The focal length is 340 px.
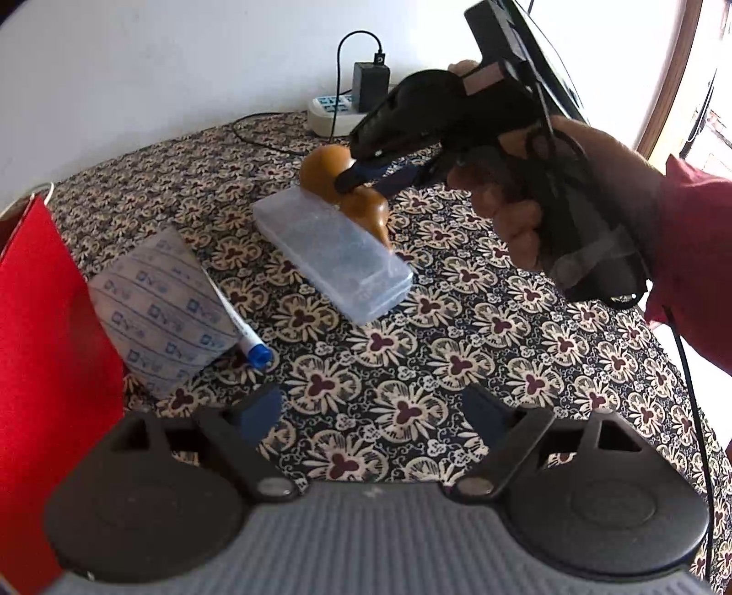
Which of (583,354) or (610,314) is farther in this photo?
(610,314)

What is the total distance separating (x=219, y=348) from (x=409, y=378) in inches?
4.38

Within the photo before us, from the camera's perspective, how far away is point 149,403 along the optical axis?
0.561 ft

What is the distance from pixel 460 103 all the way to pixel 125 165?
464 millimetres

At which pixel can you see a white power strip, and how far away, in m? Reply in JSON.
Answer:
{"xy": [327, 109], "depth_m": 0.392}

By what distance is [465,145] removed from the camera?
0.165 metres

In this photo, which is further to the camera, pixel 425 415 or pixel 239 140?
pixel 239 140

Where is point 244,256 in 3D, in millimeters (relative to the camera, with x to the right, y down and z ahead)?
(-105, -39, 256)

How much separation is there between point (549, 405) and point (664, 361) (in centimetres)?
14.7

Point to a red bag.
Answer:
(46,343)

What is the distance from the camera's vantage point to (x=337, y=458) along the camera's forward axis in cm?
16.7

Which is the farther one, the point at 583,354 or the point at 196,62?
the point at 196,62

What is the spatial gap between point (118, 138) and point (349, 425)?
0.537 metres

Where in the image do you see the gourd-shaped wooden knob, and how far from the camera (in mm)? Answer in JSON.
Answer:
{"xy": [361, 201], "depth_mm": 249}

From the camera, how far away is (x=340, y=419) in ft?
0.597

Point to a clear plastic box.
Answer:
[333, 256]

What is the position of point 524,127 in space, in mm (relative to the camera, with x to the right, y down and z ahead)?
(72, -86, 139)

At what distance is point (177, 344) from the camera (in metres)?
0.142

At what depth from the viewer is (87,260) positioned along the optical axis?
0.239 meters

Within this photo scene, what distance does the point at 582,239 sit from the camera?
0.457 feet

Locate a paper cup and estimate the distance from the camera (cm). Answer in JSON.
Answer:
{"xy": [169, 301], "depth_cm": 13.8}

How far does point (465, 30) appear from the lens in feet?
1.466

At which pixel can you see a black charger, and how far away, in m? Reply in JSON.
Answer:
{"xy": [370, 87], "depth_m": 0.357}
